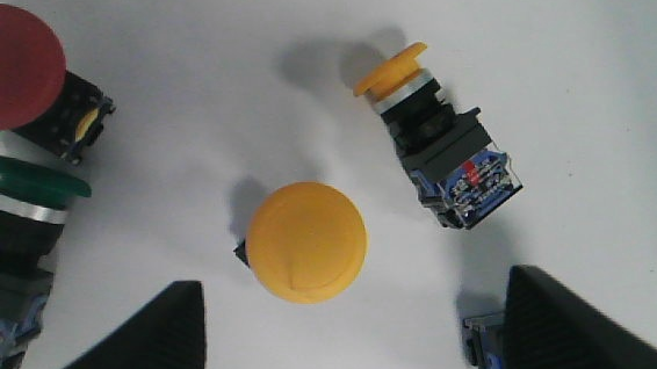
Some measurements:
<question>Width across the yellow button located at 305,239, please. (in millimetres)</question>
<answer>Maybe 38 mm.</answer>
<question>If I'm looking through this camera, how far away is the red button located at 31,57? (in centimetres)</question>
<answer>I'd say 17.9 cm.</answer>
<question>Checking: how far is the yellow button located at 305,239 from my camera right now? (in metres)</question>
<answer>About 0.183 m from the camera.</answer>
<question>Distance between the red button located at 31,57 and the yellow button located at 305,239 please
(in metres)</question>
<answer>Around 0.103 m.</answer>
